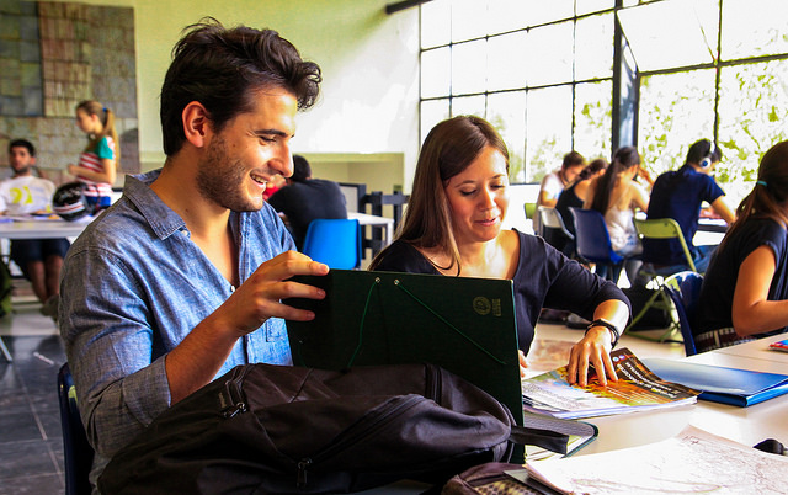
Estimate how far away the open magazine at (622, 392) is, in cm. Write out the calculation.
Endpoints: (528, 411), (691, 388)
Real span ~ 30.7 cm
Span in pixels = sqrt((691 - 528)**2 + (411 - 388)**2) = 165 px
Focal length ~ 710 px
Distance from the camera = focal length * real span / span in pixels = 710 * 30.7 / 165 = 132.1 cm
